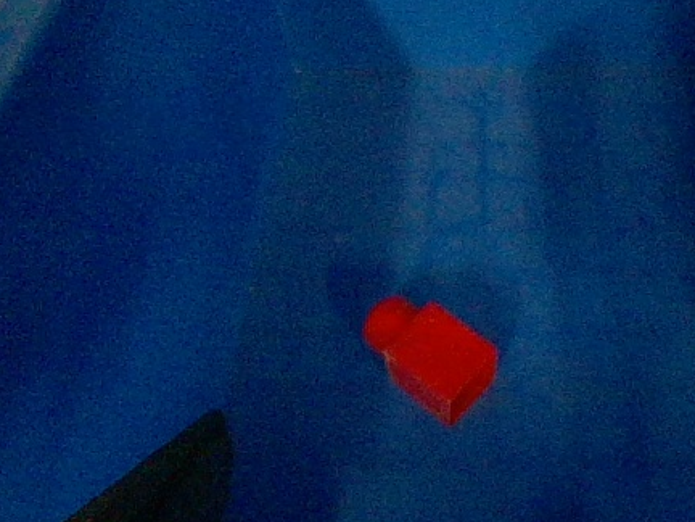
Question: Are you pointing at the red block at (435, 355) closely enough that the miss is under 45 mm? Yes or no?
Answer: no

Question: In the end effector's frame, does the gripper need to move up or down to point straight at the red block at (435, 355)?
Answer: down

